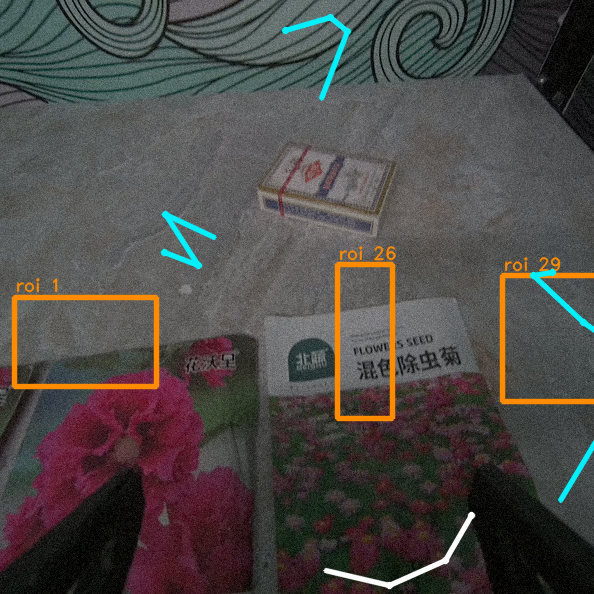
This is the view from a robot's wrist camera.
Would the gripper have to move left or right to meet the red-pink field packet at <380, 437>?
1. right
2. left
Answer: 1
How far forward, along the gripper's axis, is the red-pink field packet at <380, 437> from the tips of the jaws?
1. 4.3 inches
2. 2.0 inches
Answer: 2
